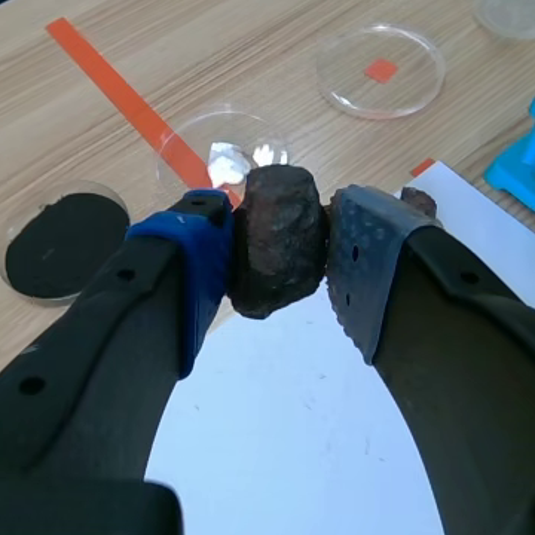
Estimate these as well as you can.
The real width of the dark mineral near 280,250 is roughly 20 millimeters.
